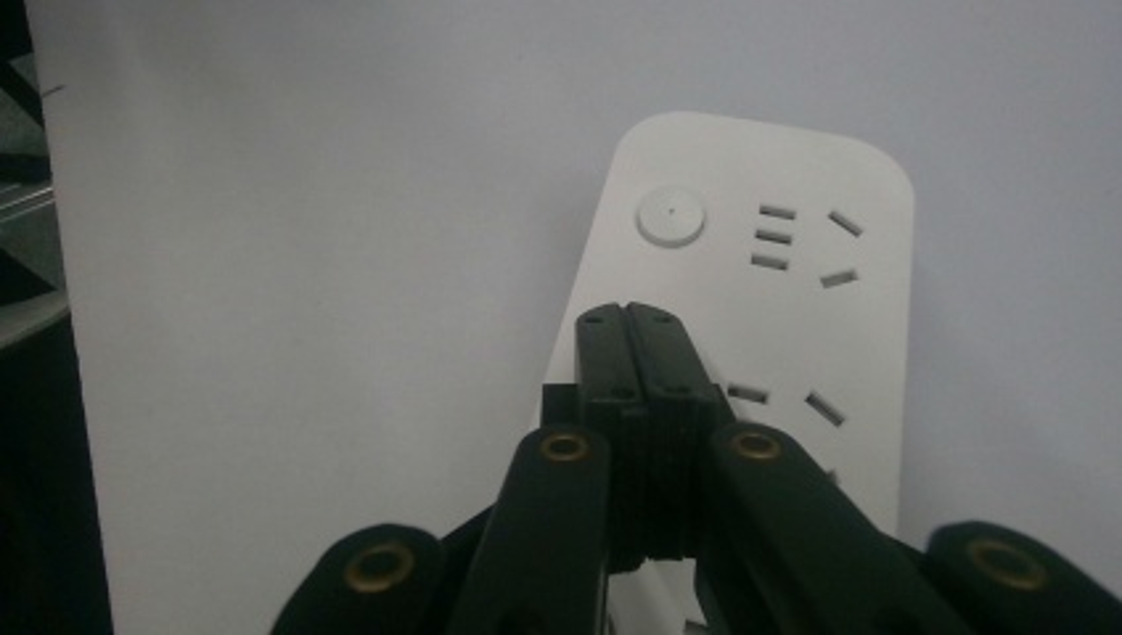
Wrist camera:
Which vertical rule-of-thirds line is the power strip farther from: right or left?
Answer:
left
If I poke the power strip on its right side, will it slide toward the centre of the photo?
Answer:
yes
